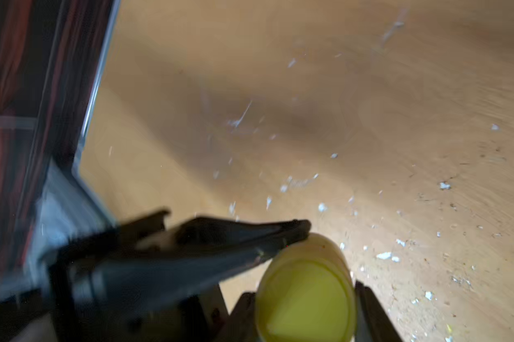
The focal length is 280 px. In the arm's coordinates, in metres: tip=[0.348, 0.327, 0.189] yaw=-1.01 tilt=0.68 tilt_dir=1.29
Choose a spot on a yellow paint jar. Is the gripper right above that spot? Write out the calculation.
Yellow paint jar: at (307, 311)
Where the gripper would land: (298, 304)
Offset right in the image: about 0.007 m
Offset up in the image: about 0.004 m
Image right, in the arm's axes = (cos(yaw), sin(yaw)) = (cos(-1.01), sin(-1.01)) = (0.532, -0.847)
Image up, in the arm's axes = (-sin(yaw), cos(yaw)) = (0.847, 0.532)
Move = offset right * image right + offset up * image up = 0.007 * (0.532, -0.847) + 0.004 * (0.847, 0.532) = (0.007, -0.004) m
Target = tip + move = (0.348, 0.327) + (0.007, -0.004) = (0.355, 0.323) m
Distance to move = sqrt(0.007^2 + (-0.004)^2) = 0.008 m
Lined up (within 0.02 m)? 0.008 < 0.02, so yes
